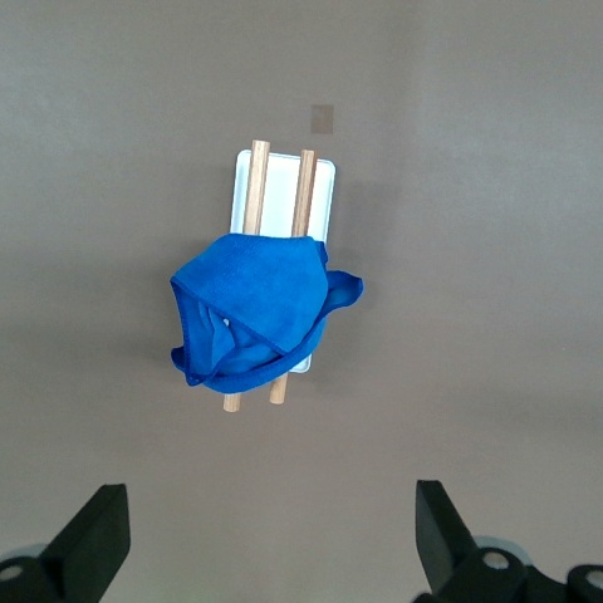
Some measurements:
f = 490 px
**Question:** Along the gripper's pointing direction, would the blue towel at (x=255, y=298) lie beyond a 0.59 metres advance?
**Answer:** No

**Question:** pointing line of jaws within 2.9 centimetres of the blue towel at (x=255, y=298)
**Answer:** No

